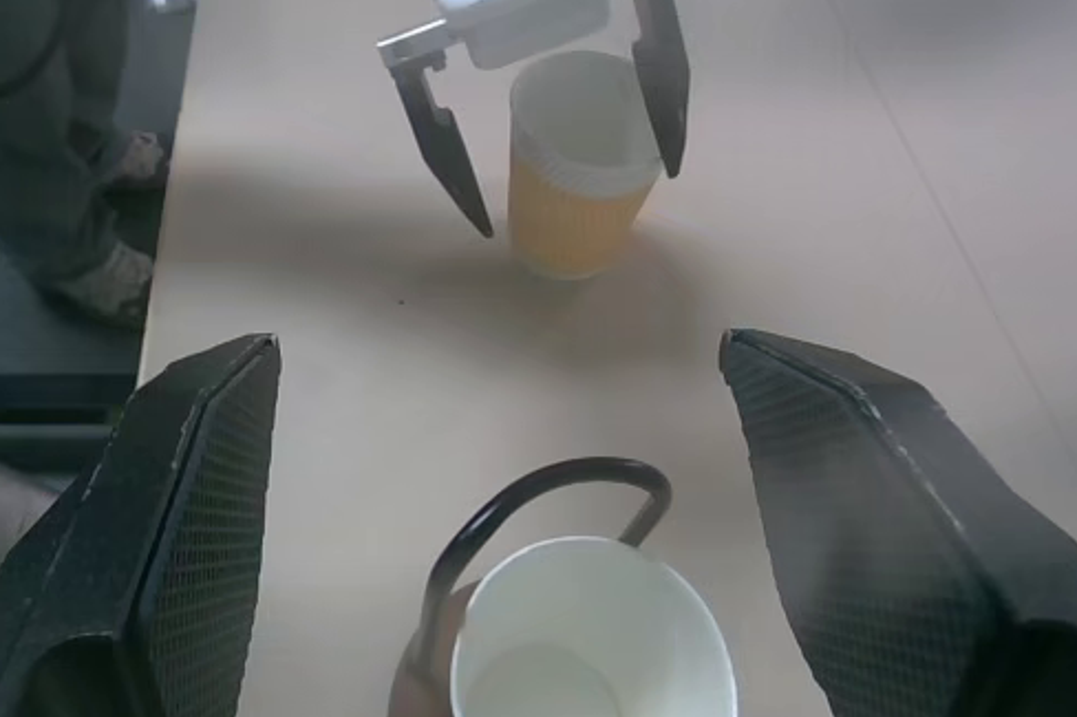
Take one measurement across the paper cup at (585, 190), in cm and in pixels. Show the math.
Physical size ≈ 10.0 cm
Edges: (585, 51), (585, 276)
Size in the image = 276 - 51 = 225 px
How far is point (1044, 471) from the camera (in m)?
0.361
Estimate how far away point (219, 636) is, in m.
0.075
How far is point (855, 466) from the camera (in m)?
0.073
